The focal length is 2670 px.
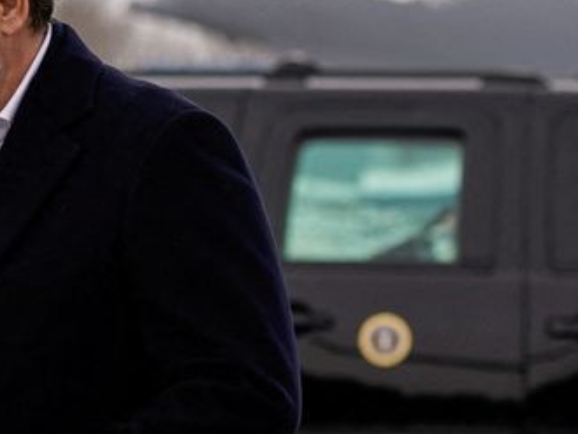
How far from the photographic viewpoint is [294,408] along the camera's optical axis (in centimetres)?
305

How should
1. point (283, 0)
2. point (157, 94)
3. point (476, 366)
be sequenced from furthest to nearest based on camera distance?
point (283, 0), point (476, 366), point (157, 94)

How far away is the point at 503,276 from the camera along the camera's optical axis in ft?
25.0

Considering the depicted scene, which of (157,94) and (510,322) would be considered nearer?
(157,94)

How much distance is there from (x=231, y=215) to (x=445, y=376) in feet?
14.9

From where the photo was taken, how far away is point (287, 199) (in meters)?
7.78

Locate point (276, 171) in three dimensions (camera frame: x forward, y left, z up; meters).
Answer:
(7.79, 0.04, 0.13)

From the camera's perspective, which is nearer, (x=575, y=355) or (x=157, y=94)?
(x=157, y=94)

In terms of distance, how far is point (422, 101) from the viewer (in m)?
7.89

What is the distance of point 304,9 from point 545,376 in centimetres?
1513

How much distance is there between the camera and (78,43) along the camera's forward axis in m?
3.19

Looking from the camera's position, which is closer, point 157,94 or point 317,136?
point 157,94

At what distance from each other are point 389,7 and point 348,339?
1479 cm

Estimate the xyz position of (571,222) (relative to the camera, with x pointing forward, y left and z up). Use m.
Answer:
(7.70, -0.81, -0.02)

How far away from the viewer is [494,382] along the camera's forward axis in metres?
7.51

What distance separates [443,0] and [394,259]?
14664 millimetres

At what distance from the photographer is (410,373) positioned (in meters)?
7.51

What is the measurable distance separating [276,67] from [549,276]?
109cm

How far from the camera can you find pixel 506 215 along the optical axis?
25.3 feet

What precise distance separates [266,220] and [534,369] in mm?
4460

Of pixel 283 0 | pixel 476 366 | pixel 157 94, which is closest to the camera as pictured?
pixel 157 94

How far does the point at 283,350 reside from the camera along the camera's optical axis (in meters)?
3.04

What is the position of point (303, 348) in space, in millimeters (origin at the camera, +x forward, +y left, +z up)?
(7483, -39, -369)
